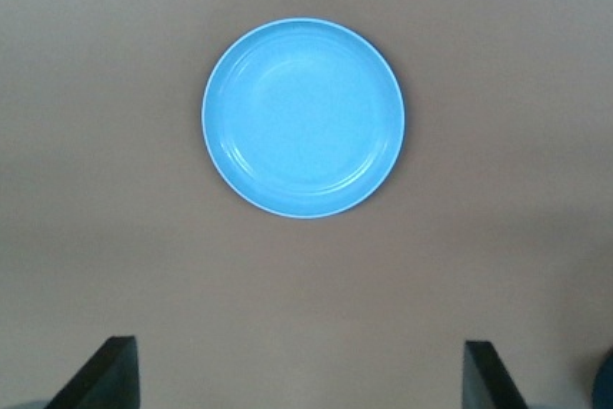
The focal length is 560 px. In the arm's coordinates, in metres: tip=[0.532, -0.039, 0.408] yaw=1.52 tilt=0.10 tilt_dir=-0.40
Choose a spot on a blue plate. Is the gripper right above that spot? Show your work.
Blue plate: pixel (302, 106)
Going straight down, the gripper lands at: (341, 127)
Gap right in the picture ≈ -0.039 m
Gap up in the picture ≈ 0.022 m
Picture right, in the arm's axes = (cos(yaw), sin(yaw)) = (cos(1.52), sin(1.52)) = (0.051, 0.999)
Picture up, in the arm's axes = (-sin(yaw), cos(yaw)) = (-0.999, 0.051)
Move = gap right × picture right + gap up × picture up = -0.039 × (0.051, 0.999) + 0.022 × (-0.999, 0.051) = (-0.024, -0.038) m
Target = tip + move = (0.532, -0.039) + (-0.024, -0.038) = (0.508, -0.077) m
Distance to move = √((-0.024)² + (-0.038)²) = 0.045 m
Lined up (within 0.02 m)? 0.045 ≥ 0.02, so no
